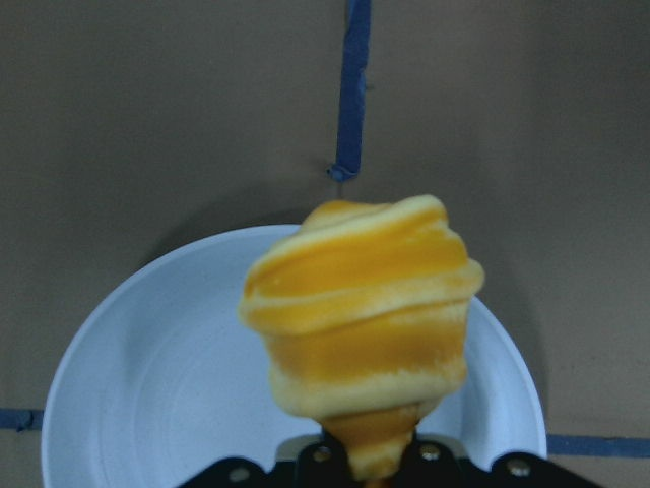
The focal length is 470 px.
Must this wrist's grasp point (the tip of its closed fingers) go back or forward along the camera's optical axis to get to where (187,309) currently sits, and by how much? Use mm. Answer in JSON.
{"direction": "forward", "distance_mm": 37}

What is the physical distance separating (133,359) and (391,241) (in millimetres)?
135

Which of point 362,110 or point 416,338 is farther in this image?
point 362,110

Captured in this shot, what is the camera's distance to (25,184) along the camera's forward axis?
0.661 ft

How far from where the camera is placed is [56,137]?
0.644 feet

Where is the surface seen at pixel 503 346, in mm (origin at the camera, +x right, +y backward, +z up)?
(68, -183, -39)

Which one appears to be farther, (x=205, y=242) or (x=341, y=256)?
(x=205, y=242)

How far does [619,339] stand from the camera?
20.9 centimetres

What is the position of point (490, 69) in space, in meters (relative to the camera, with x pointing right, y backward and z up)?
(0.065, -0.188, 0.070)

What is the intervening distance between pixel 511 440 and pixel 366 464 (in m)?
0.109

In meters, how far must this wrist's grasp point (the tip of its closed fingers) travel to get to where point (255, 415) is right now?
0.071

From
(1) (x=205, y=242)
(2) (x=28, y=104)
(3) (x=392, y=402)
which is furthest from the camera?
(2) (x=28, y=104)

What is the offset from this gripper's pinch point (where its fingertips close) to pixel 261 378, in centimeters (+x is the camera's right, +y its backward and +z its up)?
(-4.1, -4.9, -0.1)

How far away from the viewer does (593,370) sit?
21.1 cm

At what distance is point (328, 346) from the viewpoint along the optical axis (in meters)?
0.112

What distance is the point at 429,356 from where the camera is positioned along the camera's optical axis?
0.376 ft

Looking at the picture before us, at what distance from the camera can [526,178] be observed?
0.196 m

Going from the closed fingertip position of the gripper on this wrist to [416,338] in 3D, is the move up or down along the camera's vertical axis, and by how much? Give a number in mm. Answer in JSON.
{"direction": "up", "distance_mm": 35}

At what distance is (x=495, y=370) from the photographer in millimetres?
190

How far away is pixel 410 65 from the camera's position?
188 mm

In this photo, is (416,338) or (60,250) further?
(60,250)

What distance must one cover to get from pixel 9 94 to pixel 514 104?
207 mm

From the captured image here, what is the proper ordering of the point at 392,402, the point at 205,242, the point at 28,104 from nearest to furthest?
the point at 392,402 < the point at 205,242 < the point at 28,104

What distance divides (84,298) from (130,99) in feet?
0.293

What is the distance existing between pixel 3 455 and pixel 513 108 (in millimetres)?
285

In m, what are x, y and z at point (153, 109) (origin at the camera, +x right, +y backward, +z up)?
(-0.070, -0.192, 0.055)
